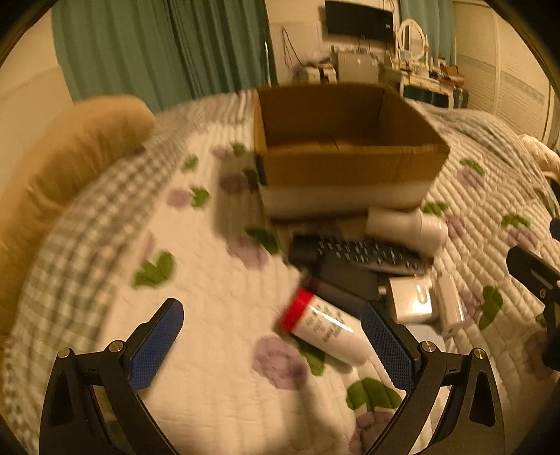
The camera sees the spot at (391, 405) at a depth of 114 millimeters.
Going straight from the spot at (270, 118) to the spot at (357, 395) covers 374 millimeters.
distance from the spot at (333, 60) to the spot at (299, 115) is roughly 1777 millimeters
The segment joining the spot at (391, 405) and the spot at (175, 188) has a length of 337 millimeters.
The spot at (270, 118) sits 310 millimeters from the camera.
